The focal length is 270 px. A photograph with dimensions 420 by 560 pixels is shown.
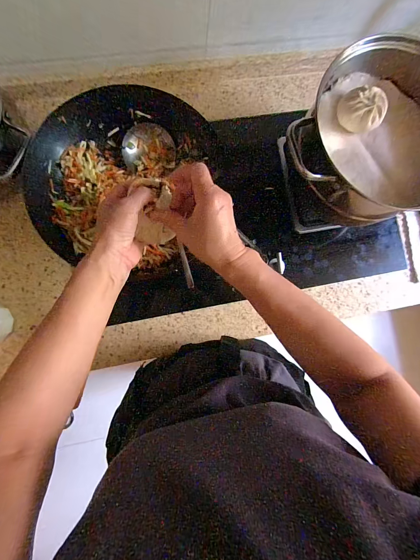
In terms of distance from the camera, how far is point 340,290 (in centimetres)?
60.7

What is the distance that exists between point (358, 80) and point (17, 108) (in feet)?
2.090

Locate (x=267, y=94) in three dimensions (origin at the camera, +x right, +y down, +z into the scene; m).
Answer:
(0.133, -0.428, 0.626)

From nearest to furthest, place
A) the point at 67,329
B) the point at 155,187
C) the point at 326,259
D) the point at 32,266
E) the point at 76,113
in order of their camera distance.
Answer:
the point at 67,329, the point at 155,187, the point at 76,113, the point at 32,266, the point at 326,259

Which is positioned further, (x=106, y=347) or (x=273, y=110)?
(x=273, y=110)

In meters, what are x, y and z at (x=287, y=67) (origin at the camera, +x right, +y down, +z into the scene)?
(0.174, -0.479, 0.608)

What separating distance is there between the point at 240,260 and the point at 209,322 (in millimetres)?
277

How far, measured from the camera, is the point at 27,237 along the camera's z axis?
0.540m

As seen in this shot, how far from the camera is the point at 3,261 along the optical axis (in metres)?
0.549

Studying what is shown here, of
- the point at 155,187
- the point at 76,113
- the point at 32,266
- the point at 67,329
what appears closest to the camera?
the point at 67,329

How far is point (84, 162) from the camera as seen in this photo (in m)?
0.471

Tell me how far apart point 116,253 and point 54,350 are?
0.125 m

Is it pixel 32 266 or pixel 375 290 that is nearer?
pixel 32 266

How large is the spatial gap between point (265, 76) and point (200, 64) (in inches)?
6.29

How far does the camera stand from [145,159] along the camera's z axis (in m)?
0.504

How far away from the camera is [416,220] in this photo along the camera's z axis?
2.045 feet

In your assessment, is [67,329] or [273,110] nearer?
[67,329]

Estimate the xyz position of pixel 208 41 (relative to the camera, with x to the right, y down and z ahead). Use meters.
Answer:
(-0.003, -0.475, 0.538)

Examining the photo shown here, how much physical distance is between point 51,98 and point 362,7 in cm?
64.2

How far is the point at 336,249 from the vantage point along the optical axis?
602 millimetres

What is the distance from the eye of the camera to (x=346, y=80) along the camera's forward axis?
0.464 meters

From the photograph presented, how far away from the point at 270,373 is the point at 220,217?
9.61 inches

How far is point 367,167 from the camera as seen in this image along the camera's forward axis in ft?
1.553
